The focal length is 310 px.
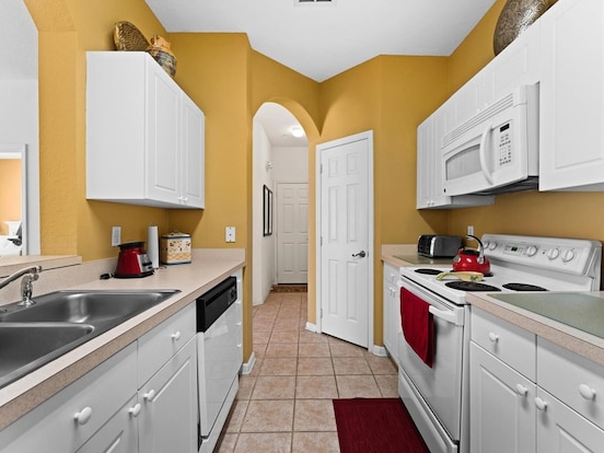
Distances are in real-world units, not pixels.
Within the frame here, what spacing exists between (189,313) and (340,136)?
2.48 metres

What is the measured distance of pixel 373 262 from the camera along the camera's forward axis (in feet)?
9.62

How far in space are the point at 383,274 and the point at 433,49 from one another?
2.10 metres

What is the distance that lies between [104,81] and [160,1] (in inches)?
40.3

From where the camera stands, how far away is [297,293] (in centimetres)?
542

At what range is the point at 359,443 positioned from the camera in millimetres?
1744

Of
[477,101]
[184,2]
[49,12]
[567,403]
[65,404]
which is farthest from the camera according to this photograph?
[184,2]

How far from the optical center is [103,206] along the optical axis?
5.93ft

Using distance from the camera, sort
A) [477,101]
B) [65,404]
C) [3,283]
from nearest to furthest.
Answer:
1. [65,404]
2. [3,283]
3. [477,101]

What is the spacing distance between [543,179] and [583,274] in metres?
0.45

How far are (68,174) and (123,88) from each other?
0.52m

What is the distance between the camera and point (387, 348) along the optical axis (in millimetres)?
2731

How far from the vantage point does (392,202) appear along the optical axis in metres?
2.89

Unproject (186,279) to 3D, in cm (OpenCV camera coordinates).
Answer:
(-61, 28, 167)

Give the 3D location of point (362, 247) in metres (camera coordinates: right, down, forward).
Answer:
(0.60, 0.21, 3.05)

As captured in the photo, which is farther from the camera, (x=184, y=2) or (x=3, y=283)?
(x=184, y=2)

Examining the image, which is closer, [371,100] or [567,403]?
[567,403]

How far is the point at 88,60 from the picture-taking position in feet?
5.40

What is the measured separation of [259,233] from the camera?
15.5 feet

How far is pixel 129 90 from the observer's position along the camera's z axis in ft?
5.43

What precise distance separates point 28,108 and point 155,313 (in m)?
2.64

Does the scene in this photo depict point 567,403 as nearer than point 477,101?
Yes

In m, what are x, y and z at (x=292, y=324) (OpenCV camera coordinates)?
(-0.11, 1.19, 3.77)
